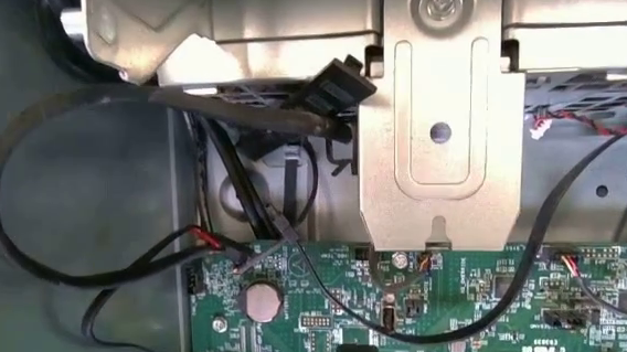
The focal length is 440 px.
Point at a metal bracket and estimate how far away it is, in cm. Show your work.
Pixel: (440, 129)
Edges: (360, 109), (522, 109)
Size in the image = 522 − 360 = 162 px
Real size ≈ 4.8 cm
Depth = focal length × real size / size in the image = 440 × 4.8 / 162 = 13.0 cm
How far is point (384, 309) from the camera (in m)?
0.211
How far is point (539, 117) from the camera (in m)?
0.197
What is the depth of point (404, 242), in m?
0.136
